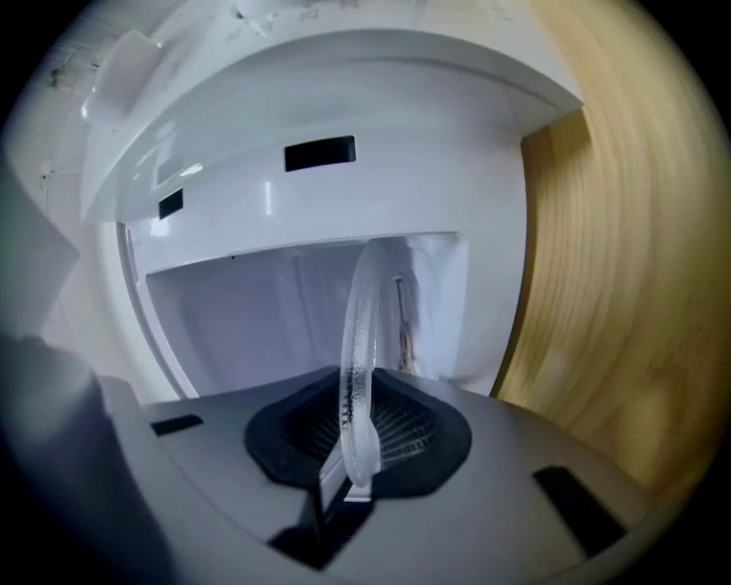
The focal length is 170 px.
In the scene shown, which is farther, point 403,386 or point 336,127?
point 403,386

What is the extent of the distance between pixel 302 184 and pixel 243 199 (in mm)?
25

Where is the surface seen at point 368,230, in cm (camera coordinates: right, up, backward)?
(0.1, 2.0, -5.8)

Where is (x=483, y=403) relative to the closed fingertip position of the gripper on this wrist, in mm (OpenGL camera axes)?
(60, 1, 48)

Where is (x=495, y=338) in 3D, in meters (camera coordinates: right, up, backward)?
(0.062, -0.025, -0.069)

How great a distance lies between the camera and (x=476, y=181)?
0.162ft

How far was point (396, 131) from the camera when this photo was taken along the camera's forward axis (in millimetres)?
46

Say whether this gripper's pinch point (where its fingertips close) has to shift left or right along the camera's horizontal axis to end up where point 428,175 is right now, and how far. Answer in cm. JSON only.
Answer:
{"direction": "right", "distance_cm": 2.9}

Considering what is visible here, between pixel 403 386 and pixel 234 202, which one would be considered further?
pixel 403 386

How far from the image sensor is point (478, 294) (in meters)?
0.063

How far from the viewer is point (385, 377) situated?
0.296 feet

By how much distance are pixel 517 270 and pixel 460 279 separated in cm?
2.7

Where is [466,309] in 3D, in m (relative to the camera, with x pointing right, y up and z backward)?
(0.042, -0.009, -0.065)

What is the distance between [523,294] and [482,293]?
0.040 m

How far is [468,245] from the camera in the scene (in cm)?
5.7

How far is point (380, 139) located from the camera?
4.5cm

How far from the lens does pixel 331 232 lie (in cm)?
6.1

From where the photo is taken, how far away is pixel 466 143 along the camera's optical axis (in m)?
0.045

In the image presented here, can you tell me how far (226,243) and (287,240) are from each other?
2.7 cm

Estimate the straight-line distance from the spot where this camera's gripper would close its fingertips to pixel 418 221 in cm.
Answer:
9.4

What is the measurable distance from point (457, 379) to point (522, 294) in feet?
0.190

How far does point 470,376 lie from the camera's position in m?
0.076

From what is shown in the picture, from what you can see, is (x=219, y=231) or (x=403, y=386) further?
(x=403, y=386)

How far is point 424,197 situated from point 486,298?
48 millimetres
